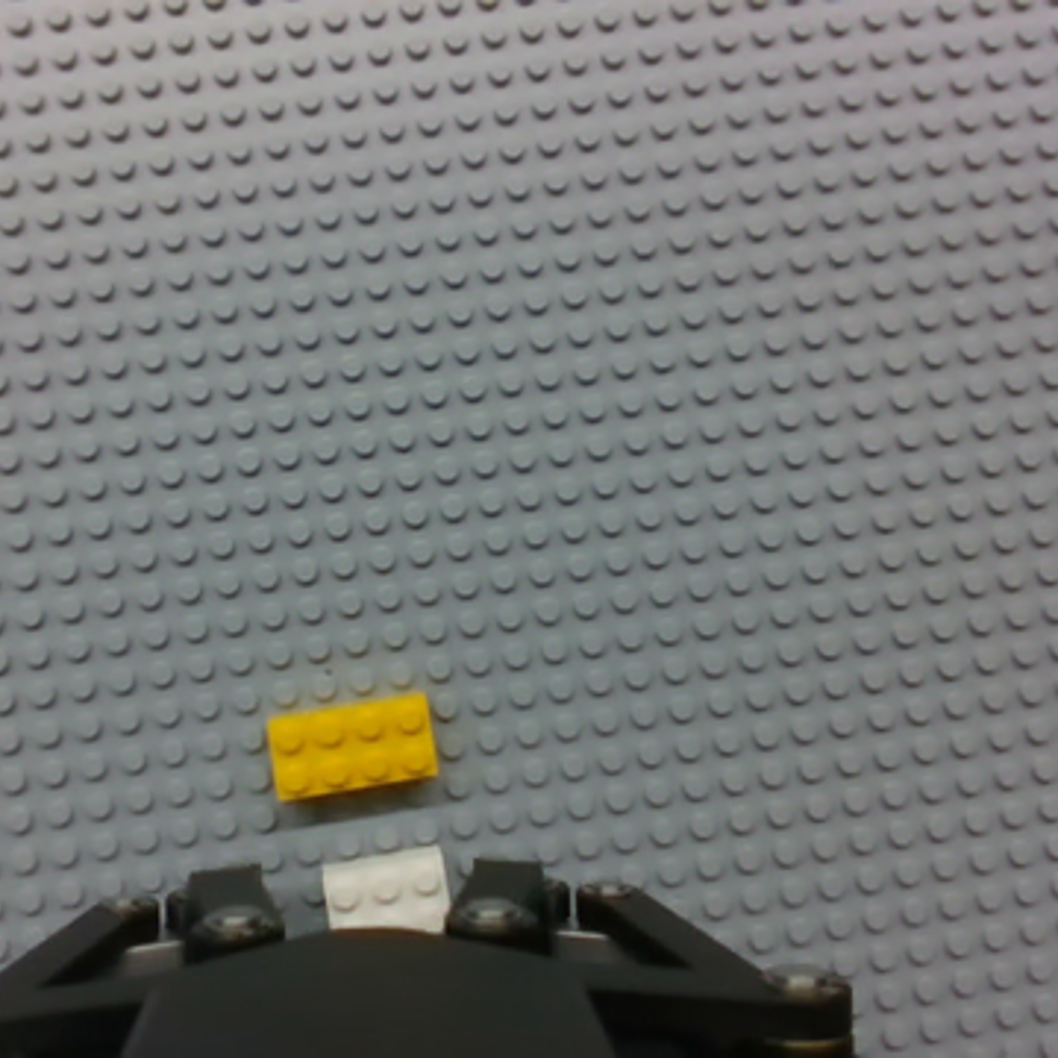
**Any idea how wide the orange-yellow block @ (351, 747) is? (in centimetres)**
1.6 centimetres

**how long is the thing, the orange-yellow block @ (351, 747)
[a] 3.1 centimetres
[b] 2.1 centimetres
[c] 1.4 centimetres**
a

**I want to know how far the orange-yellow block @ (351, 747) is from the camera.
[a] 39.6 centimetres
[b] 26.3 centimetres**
b

